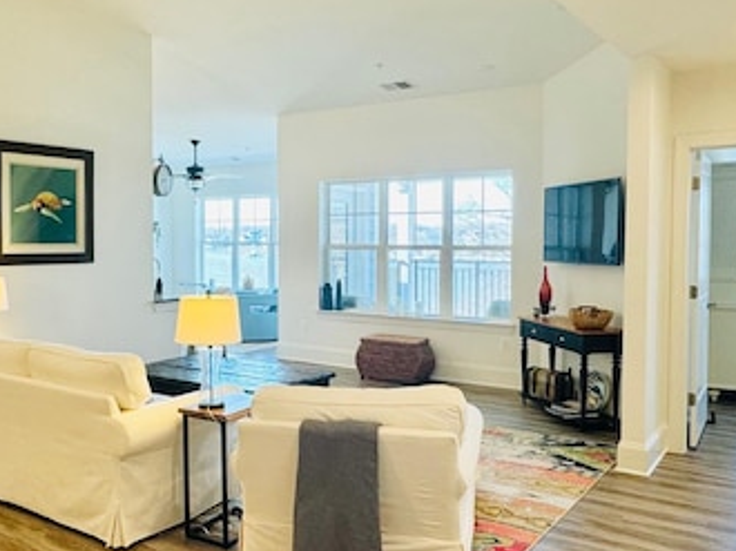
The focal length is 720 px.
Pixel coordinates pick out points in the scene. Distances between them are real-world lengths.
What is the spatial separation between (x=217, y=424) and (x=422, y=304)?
171 inches

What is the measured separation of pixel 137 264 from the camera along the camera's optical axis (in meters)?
6.12

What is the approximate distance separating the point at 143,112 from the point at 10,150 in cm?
140

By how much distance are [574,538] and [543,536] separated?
0.15 metres

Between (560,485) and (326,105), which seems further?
(326,105)

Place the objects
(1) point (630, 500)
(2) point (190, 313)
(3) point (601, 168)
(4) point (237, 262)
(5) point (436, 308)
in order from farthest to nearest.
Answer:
(4) point (237, 262), (5) point (436, 308), (3) point (601, 168), (1) point (630, 500), (2) point (190, 313)

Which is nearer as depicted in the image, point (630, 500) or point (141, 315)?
point (630, 500)

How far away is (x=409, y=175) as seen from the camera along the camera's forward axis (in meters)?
7.76

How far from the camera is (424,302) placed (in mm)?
7872

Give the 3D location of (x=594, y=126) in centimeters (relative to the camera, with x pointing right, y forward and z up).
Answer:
(183, 618, 124)

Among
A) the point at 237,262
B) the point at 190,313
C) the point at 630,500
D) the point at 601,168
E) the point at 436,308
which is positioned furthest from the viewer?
the point at 237,262

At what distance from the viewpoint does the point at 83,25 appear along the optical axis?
18.3 feet

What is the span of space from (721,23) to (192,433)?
11.2 feet

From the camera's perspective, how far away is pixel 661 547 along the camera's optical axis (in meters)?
3.63

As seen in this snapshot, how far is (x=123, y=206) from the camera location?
236 inches

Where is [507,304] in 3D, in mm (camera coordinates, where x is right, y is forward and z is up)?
(1336, 7337, -280)

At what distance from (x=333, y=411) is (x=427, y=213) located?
503cm

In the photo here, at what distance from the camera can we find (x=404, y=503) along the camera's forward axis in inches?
114

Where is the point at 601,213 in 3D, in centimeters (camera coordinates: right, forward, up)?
(179, 590, 50)

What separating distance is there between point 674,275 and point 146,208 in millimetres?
4184

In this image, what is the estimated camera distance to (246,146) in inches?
425

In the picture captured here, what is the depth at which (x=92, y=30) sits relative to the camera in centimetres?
567

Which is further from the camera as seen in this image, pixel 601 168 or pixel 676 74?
pixel 601 168
